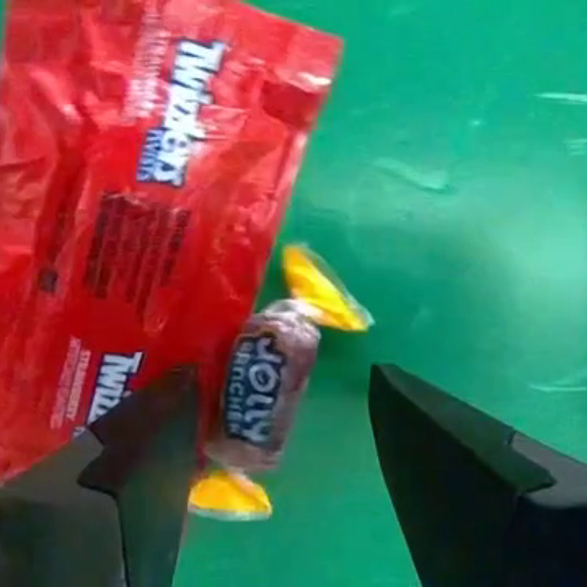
A gripper sweeps horizontally across the image from the left edge to the right edge. Which does it pass first, the yellow-ended sweet at <264, 379> or the red packet at <126, 229>?
Answer:
the red packet
If I put my fingers on the right side of the yellow-ended sweet at <264, 379>, from the camera's view, are they between the yellow-ended sweet at <264, 379> and the red packet at <126, 229>?
Answer:
no
If the image were displayed upside down on a monitor, which of the red packet at <126, 229> or the yellow-ended sweet at <264, 379> would a viewer see further up the screen?
Answer:
the yellow-ended sweet
